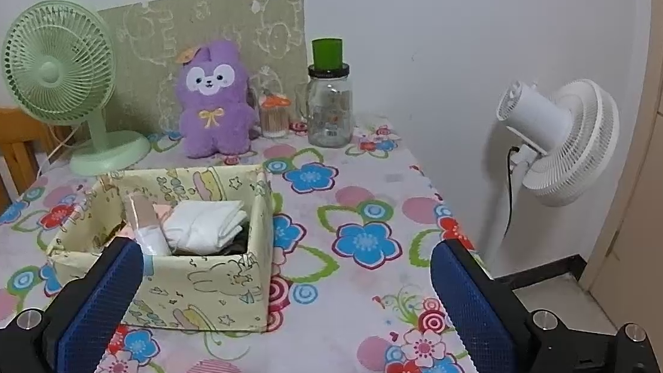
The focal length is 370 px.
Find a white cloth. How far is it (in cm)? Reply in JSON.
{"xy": [197, 226], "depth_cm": 32.4}
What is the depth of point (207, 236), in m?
0.318
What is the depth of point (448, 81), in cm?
75.5
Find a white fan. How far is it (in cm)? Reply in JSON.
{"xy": [569, 132], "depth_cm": 58.4}
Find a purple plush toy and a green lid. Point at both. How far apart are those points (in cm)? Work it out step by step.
Purple plush toy: at (217, 119), depth: about 63.1 cm
Green lid: at (326, 51), depth: about 59.2 cm
Difference in the image plane: about 21.6 cm
Depth difference = 63.1 - 59.2 = 3.9 cm
Total distance = sqrt(difference in the image plane^2 + depth difference^2) = sqrt(21.6^2 + 3.9^2) = 21.9 cm
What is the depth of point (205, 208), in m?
0.364
